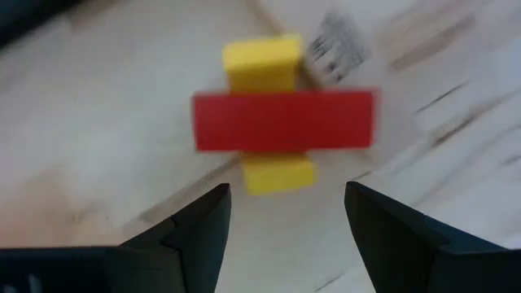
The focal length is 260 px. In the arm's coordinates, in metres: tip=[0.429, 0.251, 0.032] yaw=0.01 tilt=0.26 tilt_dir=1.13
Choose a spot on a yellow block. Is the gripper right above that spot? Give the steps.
Yellow block: at (278, 172)
Going straight down, the gripper lands at: (286, 194)
Gap right in the image ≈ -0.004 m
Gap up in the image ≈ 0.010 m
Image right, in the arm's axes = (cos(yaw), sin(yaw)) = (cos(0.01), sin(0.01)) = (1.000, 0.010)
Image up, in the arm's axes = (-sin(yaw), cos(yaw)) = (-0.010, 1.000)
Move = gap right × image right + gap up × image up = -0.004 × (1.000, 0.010) + 0.010 × (-0.010, 1.000) = (-0.004, 0.010) m
New position = tip + move = (0.429, 0.251) + (-0.004, 0.010) = (0.425, 0.261) m
Distance to move = √((-0.004)² + 0.010²) = 0.011 m
Lined up (within 0.02 m)? 0.011 < 0.02, so yes
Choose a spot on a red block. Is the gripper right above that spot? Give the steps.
Red block: at (285, 121)
Going straight down, the gripper lands at: (286, 194)
Gap right in the image ≈ -0.002 m
Gap up in the image ≈ 0.031 m
Image right, in the arm's axes = (cos(yaw), sin(yaw)) = (cos(0.01), sin(0.01)) = (1.000, 0.010)
Image up, in the arm's axes = (-sin(yaw), cos(yaw)) = (-0.010, 1.000)
Move = gap right × image right + gap up × image up = -0.002 × (1.000, 0.010) + 0.031 × (-0.010, 1.000) = (-0.002, 0.031) m
New position = tip + move = (0.429, 0.251) + (-0.002, 0.031) = (0.427, 0.282) m
Distance to move = √((-0.002)² + 0.031²) = 0.031 m
Lined up (within 0.02 m)? 0.031 ≥ 0.02, so no
